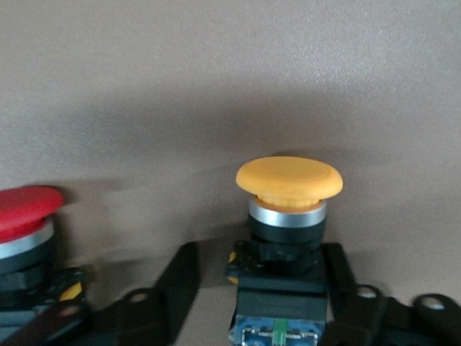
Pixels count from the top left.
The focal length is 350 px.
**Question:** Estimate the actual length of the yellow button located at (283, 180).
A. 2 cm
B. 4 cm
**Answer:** B.

